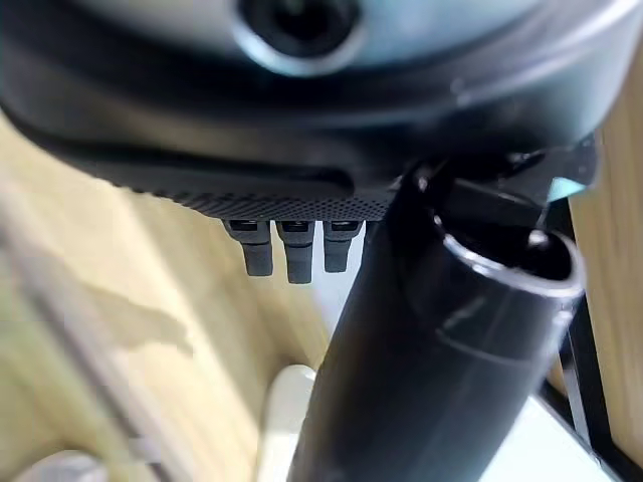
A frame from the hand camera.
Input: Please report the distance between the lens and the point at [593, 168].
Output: roughly 0.067 m
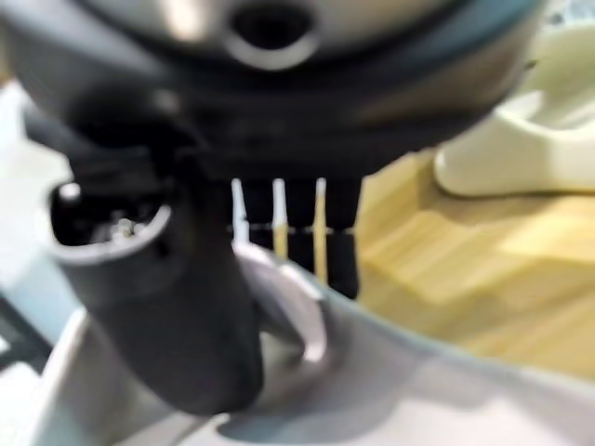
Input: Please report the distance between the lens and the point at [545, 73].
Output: roughly 0.169 m
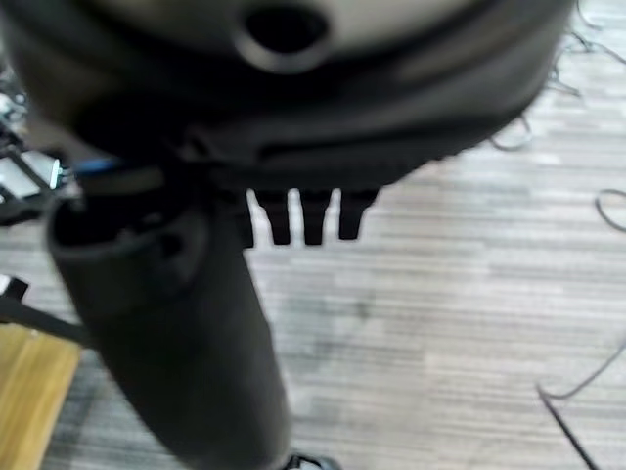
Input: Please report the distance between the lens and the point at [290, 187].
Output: roughly 0.071 m
